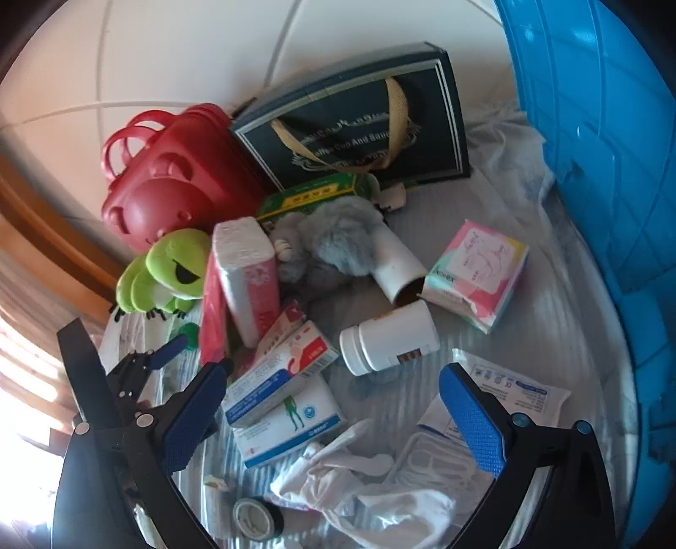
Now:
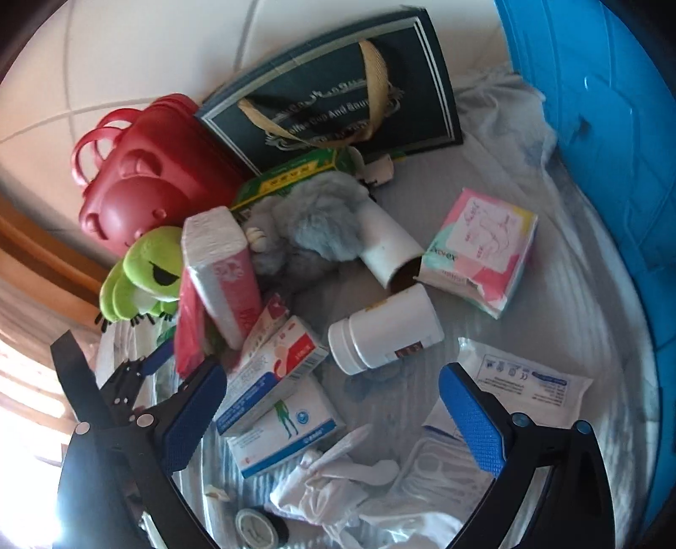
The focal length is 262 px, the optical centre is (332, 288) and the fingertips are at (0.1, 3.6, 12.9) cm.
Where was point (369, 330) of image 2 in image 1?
[377, 337]
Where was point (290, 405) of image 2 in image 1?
[298, 401]
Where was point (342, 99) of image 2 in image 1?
[365, 129]
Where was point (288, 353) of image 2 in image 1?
[302, 353]
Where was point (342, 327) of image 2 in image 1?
[353, 332]
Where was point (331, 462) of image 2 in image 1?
[333, 453]
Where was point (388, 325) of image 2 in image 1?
[393, 334]
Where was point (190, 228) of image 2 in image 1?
[220, 233]
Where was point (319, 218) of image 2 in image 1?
[340, 237]
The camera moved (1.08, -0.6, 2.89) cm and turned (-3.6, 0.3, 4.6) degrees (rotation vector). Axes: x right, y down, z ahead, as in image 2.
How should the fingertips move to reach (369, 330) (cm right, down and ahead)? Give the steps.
Same point in image 1: (377, 337)
Lens distortion: small
With the camera's turn undone = (377, 337) rotated by (3.6, -0.3, -4.6) degrees = (378, 316)
Parallax in y = 316 - 330 = -14 px
Pixels from centre = 316 - 288 = 28 px
Depth = (focal length * move down - pixels from centre * move ahead) / parallax = (262 * (-0.6) - 28 * 2.89) / (-14) = (-157.2 - 80.92) / (-14) = -238.12 / (-14) = 17.0 cm
Right of the camera = (x - centre x) * depth / focal length = (369 - 332) * 17.0 / 262 = 2.4 cm
Down from the camera = (y - centre y) * depth / focal length = (330 - 288) * 17.0 / 262 = 2.7 cm
From the fingertips = (right, down, depth) - fingertips = (2.4, 2.7, 17.0) - (0.1, 3.6, 12.9) = (2.3, -0.9, 4.1) cm
Between the fingers? no
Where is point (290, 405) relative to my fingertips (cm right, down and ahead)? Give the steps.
Same point in image 1: (298, 401)
Lens distortion: small
With the camera's turn undone = (298, 401) rotated by (3.6, -0.3, -4.6) degrees = (306, 384)
Parallax in y = 384 - 405 = -21 px
Pixels from centre = 384 - 288 = 96 px
Depth = (focal length * move down - pixels from centre * move ahead) / parallax = (262 * (-0.6) - 96 * 2.89) / (-21) = (-157.2 - 277.44) / (-21) = -434.64 / (-21) = 20.7 cm
Right of the camera ≈ -3.7 cm
Down from the camera ≈ 10.1 cm
From the fingertips = (right, down, depth) - fingertips = (-3.7, 10.1, 20.7) - (0.1, 3.6, 12.9) = (-3.8, 6.5, 7.8) cm
Between the fingers? no
